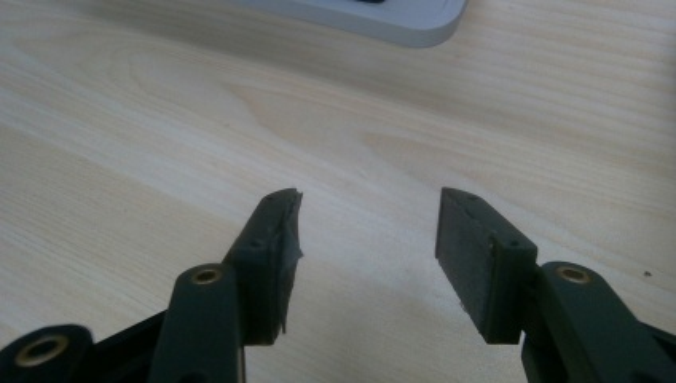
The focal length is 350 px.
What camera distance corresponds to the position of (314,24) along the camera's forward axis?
0.681ft

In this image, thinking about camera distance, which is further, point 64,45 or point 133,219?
point 64,45

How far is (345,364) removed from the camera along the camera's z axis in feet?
0.451

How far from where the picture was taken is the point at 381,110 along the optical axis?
0.180m

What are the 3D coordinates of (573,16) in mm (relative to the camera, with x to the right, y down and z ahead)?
(131, -97, 191)

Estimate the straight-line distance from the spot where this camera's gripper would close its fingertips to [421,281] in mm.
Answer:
53

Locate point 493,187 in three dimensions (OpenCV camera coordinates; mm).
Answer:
(72, -2, 159)

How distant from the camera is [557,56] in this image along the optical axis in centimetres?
18.3

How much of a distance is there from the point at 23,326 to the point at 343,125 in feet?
0.574

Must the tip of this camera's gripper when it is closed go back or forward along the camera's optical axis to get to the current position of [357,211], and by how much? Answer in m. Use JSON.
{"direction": "forward", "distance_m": 0.048}

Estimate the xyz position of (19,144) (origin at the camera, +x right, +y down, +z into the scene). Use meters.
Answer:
(-0.180, -0.027, 0.196)

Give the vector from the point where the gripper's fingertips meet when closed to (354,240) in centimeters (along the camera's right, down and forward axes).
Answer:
(-0.1, 1.5, 4.4)

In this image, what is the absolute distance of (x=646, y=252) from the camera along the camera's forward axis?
14.2 cm

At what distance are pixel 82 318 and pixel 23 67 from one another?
0.566 feet

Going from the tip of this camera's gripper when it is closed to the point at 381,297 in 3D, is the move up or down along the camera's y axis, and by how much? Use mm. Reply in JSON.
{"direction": "down", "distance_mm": 38}

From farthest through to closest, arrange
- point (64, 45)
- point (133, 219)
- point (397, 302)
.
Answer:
point (64, 45), point (133, 219), point (397, 302)

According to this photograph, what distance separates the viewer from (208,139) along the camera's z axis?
0.184m

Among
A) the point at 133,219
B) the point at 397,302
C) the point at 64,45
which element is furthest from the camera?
the point at 64,45

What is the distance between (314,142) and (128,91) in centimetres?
11.9

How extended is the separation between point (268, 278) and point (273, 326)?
11mm

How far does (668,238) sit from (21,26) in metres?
0.387

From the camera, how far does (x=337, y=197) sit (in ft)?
0.539

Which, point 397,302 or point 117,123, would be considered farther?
point 117,123

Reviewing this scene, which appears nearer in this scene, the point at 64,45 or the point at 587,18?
the point at 587,18

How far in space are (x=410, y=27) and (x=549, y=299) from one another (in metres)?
0.162

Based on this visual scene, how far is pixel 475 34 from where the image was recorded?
19.3cm

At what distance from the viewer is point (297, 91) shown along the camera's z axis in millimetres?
190
